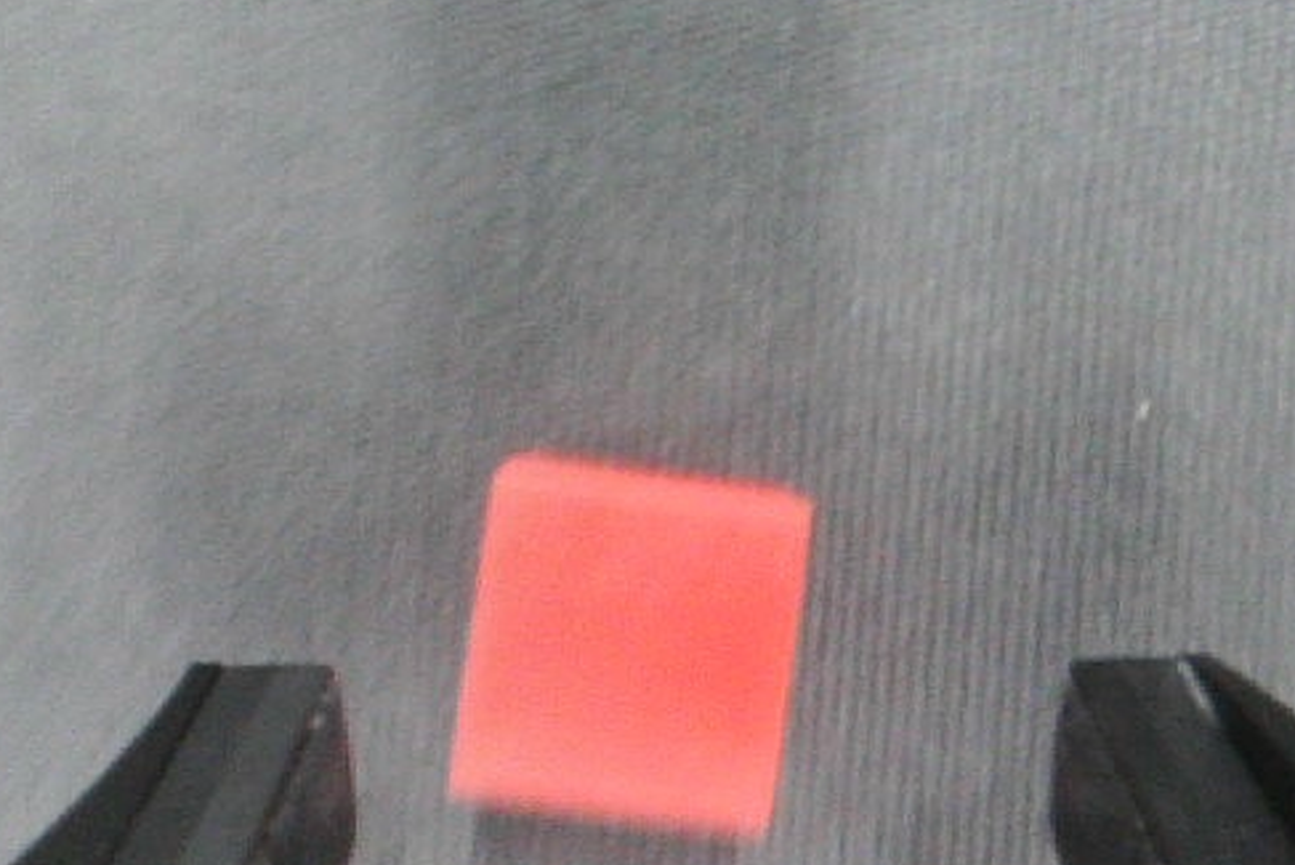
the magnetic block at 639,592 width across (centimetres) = 3.6
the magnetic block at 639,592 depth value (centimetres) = 14.6
